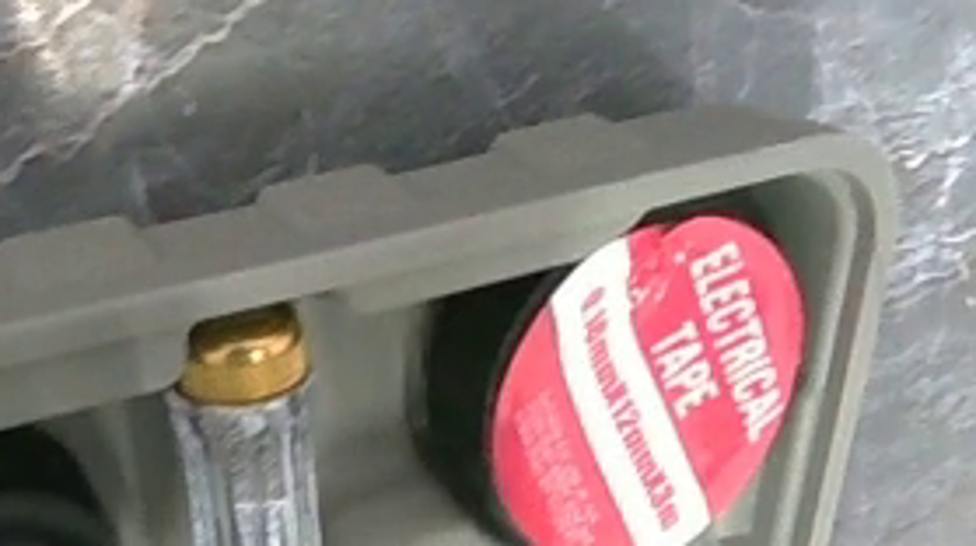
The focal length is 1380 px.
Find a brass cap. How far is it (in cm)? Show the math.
Location: (243, 358)
Edges: (183, 371), (307, 347)
Size in the image = √((307 − 183)² + (371 − 347)²) = 126 px
Actual size ≈ 1.2 cm
Distance from the camera = focal length × actual size ÷ size in the image = 1380 × 1.2 ÷ 126 = 13.1 cm
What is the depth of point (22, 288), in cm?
11.7
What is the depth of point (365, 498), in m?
0.158
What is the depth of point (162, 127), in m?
0.134
